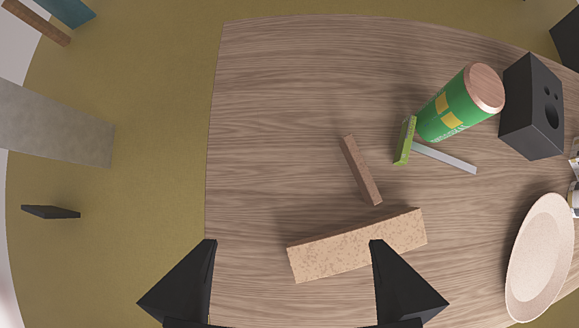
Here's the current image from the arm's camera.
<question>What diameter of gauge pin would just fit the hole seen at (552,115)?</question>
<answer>4.2 centimetres</answer>
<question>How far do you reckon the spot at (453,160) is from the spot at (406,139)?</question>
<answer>8.6 centimetres</answer>
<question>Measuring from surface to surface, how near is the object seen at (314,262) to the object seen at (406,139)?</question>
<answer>5.4 centimetres</answer>
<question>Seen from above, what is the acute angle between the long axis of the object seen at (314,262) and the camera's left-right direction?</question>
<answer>15 degrees</answer>
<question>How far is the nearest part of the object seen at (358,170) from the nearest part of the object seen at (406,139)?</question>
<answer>4.3 centimetres</answer>
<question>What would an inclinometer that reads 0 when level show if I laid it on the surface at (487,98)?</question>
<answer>0 degrees</answer>
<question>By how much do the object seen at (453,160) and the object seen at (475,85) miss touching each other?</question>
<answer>0.7 centimetres</answer>
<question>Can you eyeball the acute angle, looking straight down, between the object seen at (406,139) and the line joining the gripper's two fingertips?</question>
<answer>71 degrees</answer>
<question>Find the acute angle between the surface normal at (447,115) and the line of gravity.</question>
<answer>90 degrees</answer>
